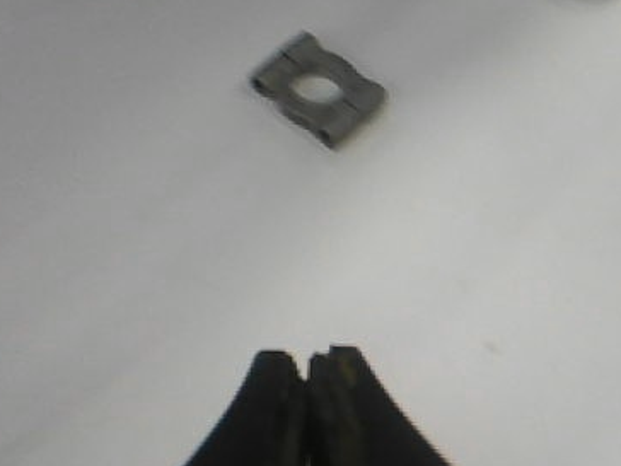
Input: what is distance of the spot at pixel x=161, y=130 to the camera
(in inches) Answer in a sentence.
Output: The distance between the lens and the spot at pixel x=161, y=130 is 15 inches.
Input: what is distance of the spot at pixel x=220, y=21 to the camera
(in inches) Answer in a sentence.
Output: The distance between the lens and the spot at pixel x=220, y=21 is 16 inches.
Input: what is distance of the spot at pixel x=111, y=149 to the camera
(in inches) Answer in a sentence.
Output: The distance between the lens and the spot at pixel x=111, y=149 is 15 inches.
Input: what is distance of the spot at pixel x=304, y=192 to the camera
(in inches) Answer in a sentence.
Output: The distance between the lens and the spot at pixel x=304, y=192 is 14 inches.
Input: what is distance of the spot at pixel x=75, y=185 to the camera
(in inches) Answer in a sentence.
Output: The distance between the lens and the spot at pixel x=75, y=185 is 14 inches.
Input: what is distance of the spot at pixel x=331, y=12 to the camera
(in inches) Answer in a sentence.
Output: The distance between the lens and the spot at pixel x=331, y=12 is 17 inches.
